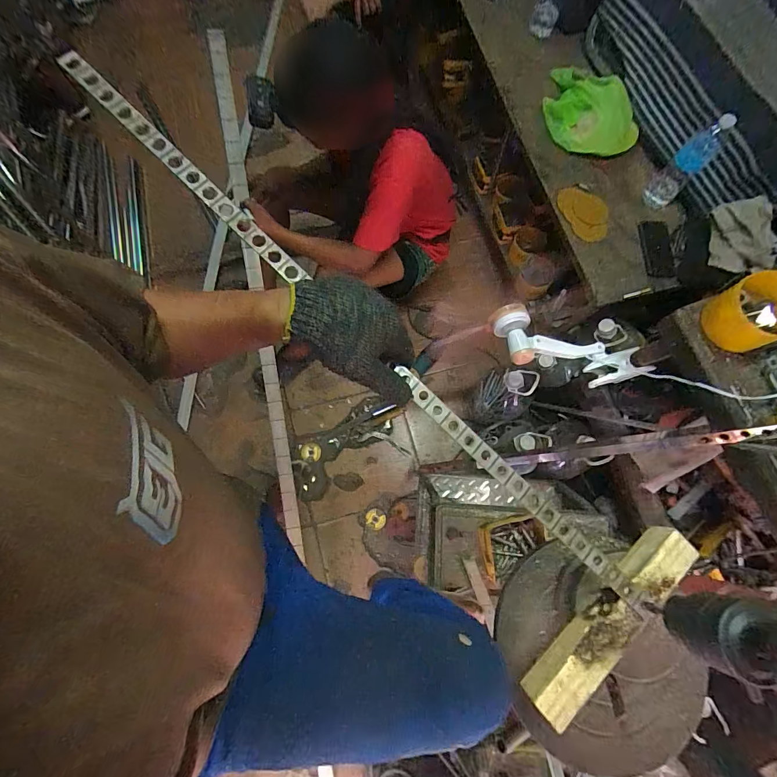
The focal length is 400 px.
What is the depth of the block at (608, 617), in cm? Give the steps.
Endpoints: (673, 528), (535, 707)
Actual size ≈ 23.6 cm
Size in pixels = √((673 - 535)² + (707 - 528)²) = 226 px
Depth = focal length · actual size / size in pixels = 400 · 23.6 / 226 = 41.8 cm
